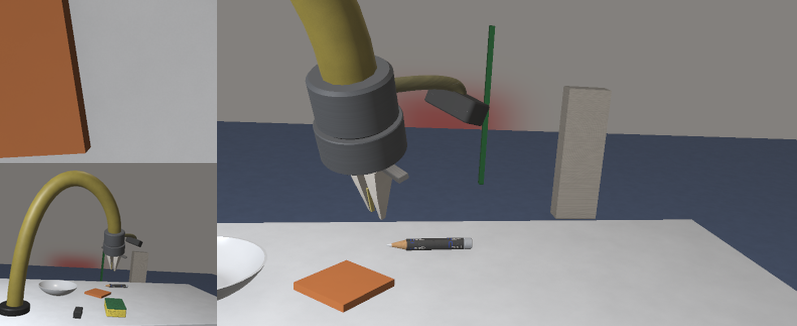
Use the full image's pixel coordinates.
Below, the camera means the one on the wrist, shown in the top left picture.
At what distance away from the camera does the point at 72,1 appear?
229 millimetres

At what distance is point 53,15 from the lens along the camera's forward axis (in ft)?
0.731

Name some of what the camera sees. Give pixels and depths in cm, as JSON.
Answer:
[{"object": "tile", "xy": [1, 74], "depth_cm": 23.6}]

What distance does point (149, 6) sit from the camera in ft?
0.723

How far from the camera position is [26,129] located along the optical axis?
0.782 ft
